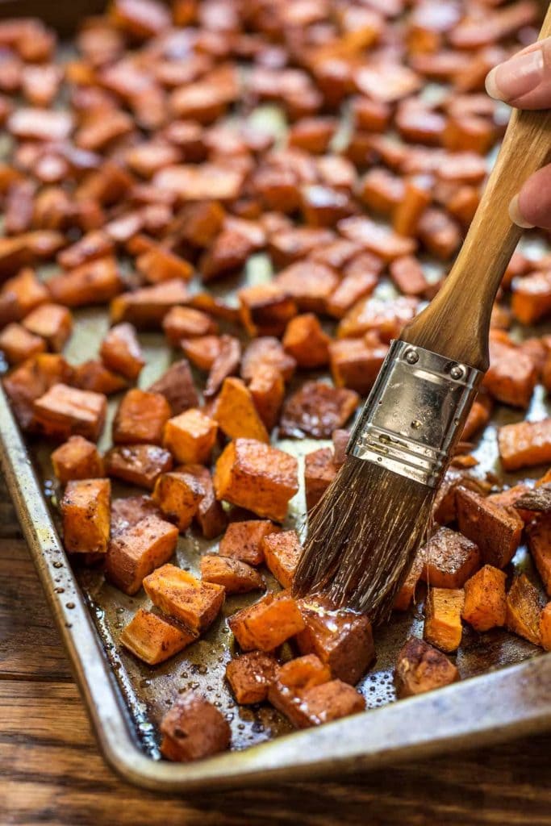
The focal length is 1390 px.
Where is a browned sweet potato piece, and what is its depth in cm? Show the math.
Pixel: (488, 527)
Endpoints: (457, 489), (512, 556)
Size in pixels = √((512 − 457)² + (556 − 489)²) = 87 px
Physical size ≈ 2.4 cm
Depth = focal length × physical size ÷ size in pixels = 1390 × 2.4 ÷ 87 = 38.3 cm
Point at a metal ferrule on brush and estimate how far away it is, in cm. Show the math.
Pixel: (415, 414)
Endpoints: (389, 469), (442, 356)
Size in pixels = √((442 − 389)² + (469 − 356)²) = 125 px
Physical size ≈ 3.2 cm
Depth = focal length × physical size ÷ size in pixels = 1390 × 3.2 ÷ 125 = 35.6 cm
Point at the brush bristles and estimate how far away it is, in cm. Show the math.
Pixel: (364, 539)
Endpoints: (334, 603), (393, 473)
Size in pixels = √((393 − 334)² + (603 − 473)²) = 143 px
Physical size ≈ 3.7 cm
Depth = focal length × physical size ÷ size in pixels = 1390 × 3.7 ÷ 143 = 36.0 cm
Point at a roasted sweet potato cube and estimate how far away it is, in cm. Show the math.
Pixel: (139, 552)
Endpoints: (111, 581), (169, 522)
Size in pixels = √((169 − 111)² + (581 − 522)²) = 83 px
Physical size ≈ 2.3 cm
Depth = focal length × physical size ÷ size in pixels = 1390 × 2.3 ÷ 83 = 38.5 cm
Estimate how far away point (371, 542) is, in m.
0.360
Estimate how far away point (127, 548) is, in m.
0.378
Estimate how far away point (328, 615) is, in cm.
35.9
